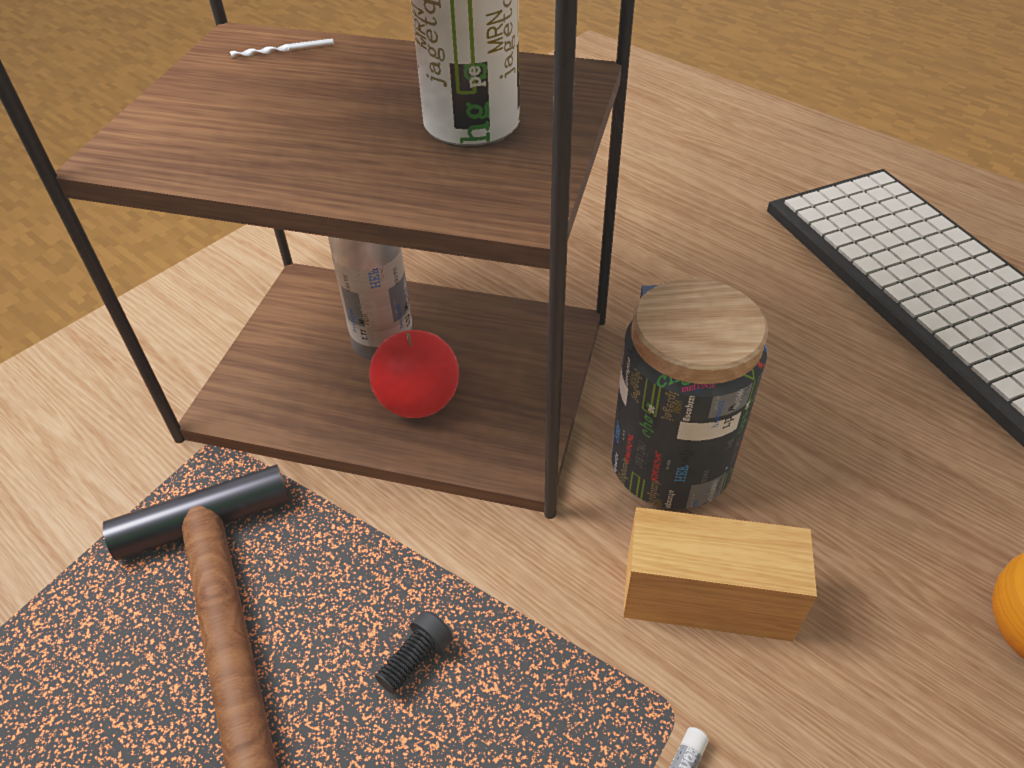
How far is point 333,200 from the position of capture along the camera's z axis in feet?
1.349

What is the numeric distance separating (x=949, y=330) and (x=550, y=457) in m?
0.351

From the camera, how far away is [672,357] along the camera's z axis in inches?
17.64

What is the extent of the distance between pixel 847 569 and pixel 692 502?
102mm

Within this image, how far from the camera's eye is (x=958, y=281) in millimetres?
670

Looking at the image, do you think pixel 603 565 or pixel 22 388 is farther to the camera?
pixel 22 388

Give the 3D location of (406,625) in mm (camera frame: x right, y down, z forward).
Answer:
(-63, 144, 490)

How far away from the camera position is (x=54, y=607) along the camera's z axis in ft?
1.647

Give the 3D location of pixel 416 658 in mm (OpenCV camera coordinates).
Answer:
(-53, 153, 459)

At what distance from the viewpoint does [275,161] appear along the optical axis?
0.436 metres

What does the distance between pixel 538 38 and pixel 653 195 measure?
2363 millimetres

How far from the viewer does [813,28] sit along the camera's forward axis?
2922 mm

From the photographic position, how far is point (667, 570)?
451 millimetres

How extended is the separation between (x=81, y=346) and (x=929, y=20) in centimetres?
320.5

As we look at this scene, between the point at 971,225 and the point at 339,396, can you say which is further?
the point at 971,225

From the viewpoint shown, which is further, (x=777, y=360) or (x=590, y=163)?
(x=777, y=360)

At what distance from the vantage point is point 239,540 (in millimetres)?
532

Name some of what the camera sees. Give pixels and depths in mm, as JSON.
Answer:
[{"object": "jar", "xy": [686, 391], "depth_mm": 456}, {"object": "bolt", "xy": [415, 650], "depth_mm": 460}]
